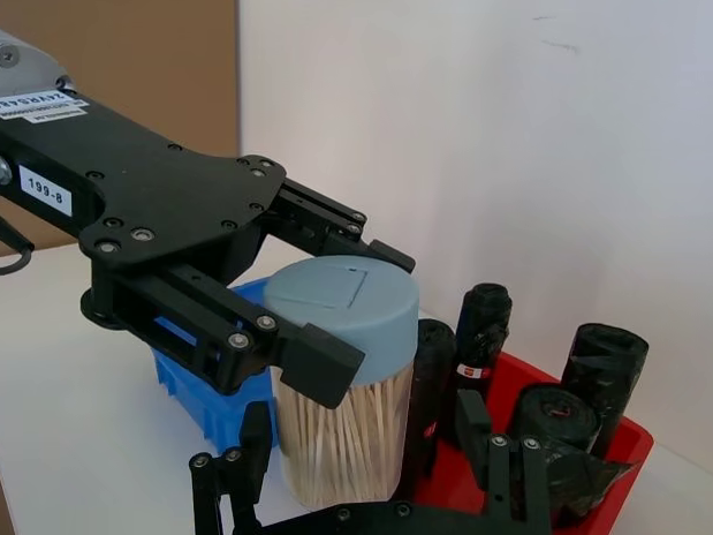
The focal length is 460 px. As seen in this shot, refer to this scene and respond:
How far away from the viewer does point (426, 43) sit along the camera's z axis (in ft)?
1.76

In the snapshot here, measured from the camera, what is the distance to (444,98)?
539 mm

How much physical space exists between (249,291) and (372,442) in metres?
0.40

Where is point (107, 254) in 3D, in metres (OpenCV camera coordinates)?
(-0.062, -0.003, 0.112)

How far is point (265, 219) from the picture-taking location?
0.564 feet

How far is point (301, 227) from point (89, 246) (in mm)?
79

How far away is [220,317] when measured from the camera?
0.380 feet

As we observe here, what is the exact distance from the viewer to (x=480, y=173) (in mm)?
531

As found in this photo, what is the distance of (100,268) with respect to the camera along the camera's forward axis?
0.371 ft

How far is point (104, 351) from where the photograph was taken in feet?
1.63

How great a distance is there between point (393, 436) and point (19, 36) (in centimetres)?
74.1

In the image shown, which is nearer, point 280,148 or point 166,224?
point 166,224

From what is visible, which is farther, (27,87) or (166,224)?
(27,87)

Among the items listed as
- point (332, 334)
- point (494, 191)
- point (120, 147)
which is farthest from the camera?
point (494, 191)

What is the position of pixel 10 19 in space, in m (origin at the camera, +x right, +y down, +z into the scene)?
(-0.452, -0.325, 0.586)

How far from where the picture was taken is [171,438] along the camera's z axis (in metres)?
0.41

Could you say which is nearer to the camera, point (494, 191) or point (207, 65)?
point (494, 191)

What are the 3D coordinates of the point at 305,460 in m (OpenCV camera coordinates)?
(-0.017, 0.065, 0.151)

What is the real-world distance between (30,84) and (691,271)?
48.7 cm

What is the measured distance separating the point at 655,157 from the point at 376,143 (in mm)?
341

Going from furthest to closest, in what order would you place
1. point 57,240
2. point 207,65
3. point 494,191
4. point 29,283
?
1. point 207,65
2. point 57,240
3. point 29,283
4. point 494,191

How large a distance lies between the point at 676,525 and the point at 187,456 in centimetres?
42.0

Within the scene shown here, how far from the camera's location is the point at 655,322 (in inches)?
17.15
